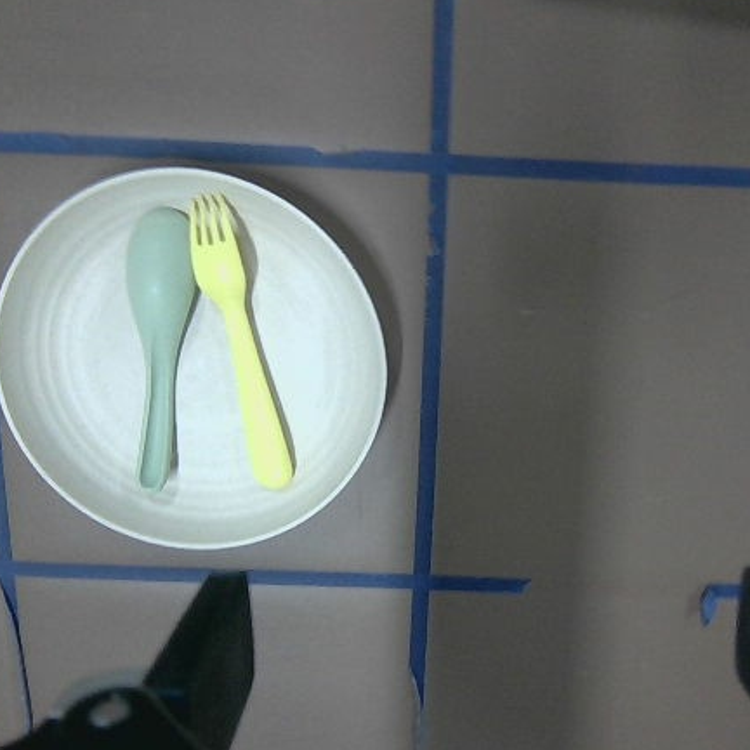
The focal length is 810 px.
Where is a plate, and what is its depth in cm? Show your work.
Position in the image: (66, 351)
Endpoints: (190, 169), (190, 547)
Span in the image = 547 - 169 = 378 px
Physical span ~ 20.5 cm
Distance = focal length * physical span / span in the image = 810 * 20.5 / 378 = 43.9 cm
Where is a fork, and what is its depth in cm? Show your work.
Position in the image: (217, 259)
Endpoints: (202, 195), (272, 489)
Span in the image = sqrt((272 - 202)**2 + (489 - 195)**2) = 302 px
Physical span ~ 15.9 cm
Distance = focal length * physical span / span in the image = 810 * 15.9 / 302 = 42.6 cm
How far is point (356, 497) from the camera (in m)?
0.465
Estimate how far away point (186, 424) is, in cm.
45.1
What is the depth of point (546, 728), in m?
0.507
